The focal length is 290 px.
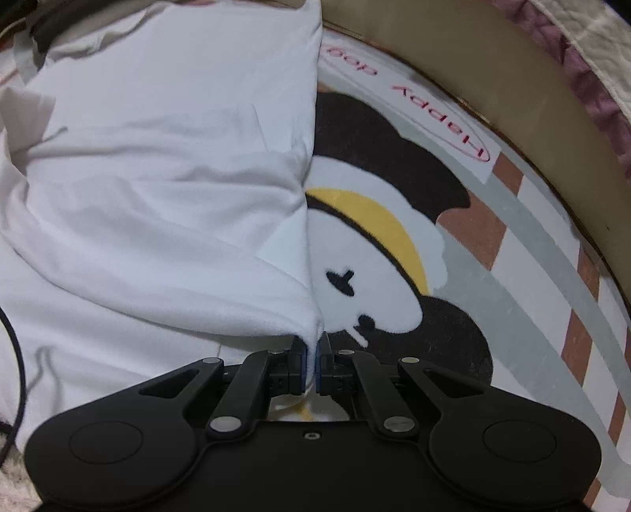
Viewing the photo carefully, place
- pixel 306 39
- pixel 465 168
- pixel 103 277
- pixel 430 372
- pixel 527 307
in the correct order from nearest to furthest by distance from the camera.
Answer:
1. pixel 430 372
2. pixel 103 277
3. pixel 527 307
4. pixel 465 168
5. pixel 306 39

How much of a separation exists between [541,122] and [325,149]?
0.319m

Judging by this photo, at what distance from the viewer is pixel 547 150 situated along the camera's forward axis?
28.7 cm

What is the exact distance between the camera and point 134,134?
0.682 ft

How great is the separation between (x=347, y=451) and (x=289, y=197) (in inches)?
6.69

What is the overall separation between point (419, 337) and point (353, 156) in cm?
16.5

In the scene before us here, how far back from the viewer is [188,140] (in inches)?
8.47

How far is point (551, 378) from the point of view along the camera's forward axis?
209mm

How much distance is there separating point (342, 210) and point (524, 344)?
210 millimetres

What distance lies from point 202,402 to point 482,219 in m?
0.287

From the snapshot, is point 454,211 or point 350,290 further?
point 454,211

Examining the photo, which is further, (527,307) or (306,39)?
(306,39)

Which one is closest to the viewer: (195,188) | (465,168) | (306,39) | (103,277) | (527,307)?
(103,277)

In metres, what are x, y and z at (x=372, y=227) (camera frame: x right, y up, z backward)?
(0.047, 0.035, -0.225)

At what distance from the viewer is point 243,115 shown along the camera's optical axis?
0.772 ft

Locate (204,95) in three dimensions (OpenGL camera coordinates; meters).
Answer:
(-0.111, 0.181, -0.246)

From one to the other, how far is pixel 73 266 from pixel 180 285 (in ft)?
0.263

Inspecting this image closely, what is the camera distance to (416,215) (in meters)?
0.238

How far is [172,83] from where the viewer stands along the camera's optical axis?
0.823ft

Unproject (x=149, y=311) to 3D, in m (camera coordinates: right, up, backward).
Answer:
(-0.086, -0.021, -0.136)

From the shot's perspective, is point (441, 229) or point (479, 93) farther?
point (479, 93)

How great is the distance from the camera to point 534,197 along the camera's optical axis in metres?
0.292

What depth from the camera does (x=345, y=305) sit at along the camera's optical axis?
19.9 cm
